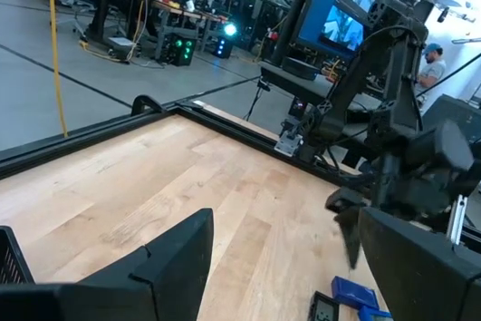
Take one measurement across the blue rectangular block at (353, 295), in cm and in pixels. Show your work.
Actual span ≈ 6.7 cm
Edge pixels: (332, 287), (377, 304)
Span in pixels = √((377 − 332)² + (304 − 287)²) = 48 px
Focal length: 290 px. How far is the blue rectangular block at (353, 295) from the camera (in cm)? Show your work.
Distance from the camera = focal length × actual span ÷ span in pixels = 290 × 6.7 ÷ 48 = 40.5 cm
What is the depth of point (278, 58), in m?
1.197
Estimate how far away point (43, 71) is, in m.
2.749
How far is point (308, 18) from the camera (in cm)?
101.9
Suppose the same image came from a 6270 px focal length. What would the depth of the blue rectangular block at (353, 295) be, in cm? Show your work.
Distance from the camera = focal length × actual span ÷ span in pixels = 6270 × 6.7 ÷ 48 = 875.2 cm
